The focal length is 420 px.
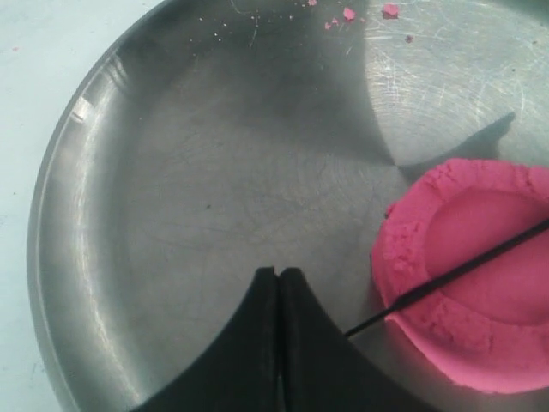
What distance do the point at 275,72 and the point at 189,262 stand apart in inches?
3.70

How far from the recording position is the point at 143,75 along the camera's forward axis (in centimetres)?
18.8

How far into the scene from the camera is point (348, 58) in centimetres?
19.2

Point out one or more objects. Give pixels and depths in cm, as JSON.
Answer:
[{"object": "dough", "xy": [480, 207], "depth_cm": 13.3}, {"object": "bare plate", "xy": [197, 197], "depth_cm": 16.3}]

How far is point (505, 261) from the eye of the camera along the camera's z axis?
126mm

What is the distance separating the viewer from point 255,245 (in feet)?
0.495

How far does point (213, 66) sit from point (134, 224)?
8.2cm

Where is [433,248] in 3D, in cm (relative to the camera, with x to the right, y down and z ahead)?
(4.9, 1.9, 13.0)

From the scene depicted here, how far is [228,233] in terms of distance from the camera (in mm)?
154

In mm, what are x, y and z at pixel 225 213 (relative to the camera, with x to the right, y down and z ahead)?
(-18, 10, 159)

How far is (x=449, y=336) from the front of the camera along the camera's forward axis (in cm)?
11.7

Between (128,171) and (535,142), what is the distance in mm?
158

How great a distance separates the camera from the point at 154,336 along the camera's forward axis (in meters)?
0.136

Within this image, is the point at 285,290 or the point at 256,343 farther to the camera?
the point at 285,290

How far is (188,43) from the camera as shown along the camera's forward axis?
0.651 ft

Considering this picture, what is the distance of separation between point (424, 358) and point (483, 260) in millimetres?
34

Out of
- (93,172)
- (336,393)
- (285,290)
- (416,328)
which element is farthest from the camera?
(93,172)

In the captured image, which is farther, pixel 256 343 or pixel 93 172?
pixel 93 172
